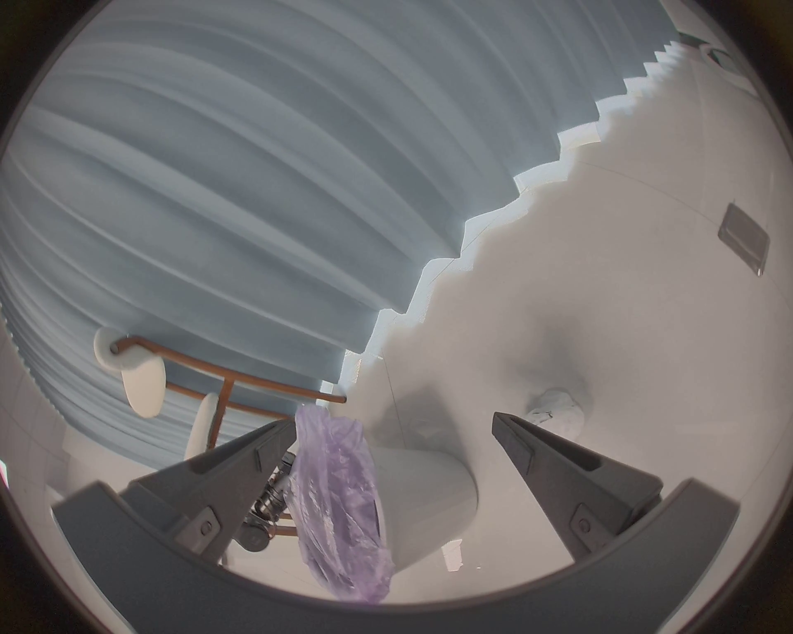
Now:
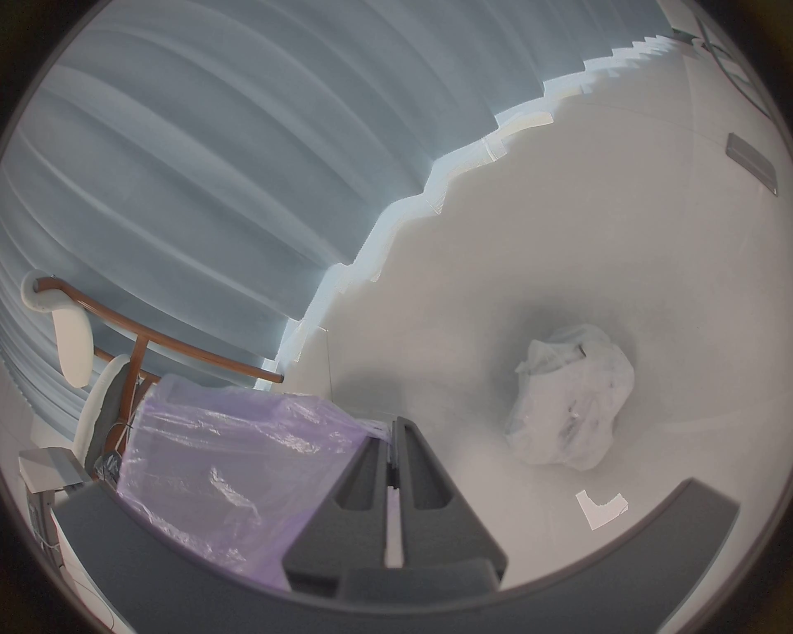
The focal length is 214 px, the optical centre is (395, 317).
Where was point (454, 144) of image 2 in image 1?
[482, 208]
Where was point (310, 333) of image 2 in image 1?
[368, 361]
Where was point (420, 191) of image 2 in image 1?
[457, 255]
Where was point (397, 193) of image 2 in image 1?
[436, 253]
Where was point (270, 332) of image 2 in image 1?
[332, 362]
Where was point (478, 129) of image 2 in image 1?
[502, 197]
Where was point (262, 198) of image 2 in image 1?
[336, 273]
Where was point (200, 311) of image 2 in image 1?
[276, 351]
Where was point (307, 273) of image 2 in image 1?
[364, 315]
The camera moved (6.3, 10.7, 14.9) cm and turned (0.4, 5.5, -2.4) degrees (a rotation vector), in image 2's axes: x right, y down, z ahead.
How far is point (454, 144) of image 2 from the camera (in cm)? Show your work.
Match in image 1: (482, 208)
Lens distortion: too large to triangulate
Depth by eye: about 39.4 cm
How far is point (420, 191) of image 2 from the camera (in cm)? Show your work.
Match in image 1: (457, 255)
Lens distortion: too large to triangulate
Depth by eye: about 41.1 cm
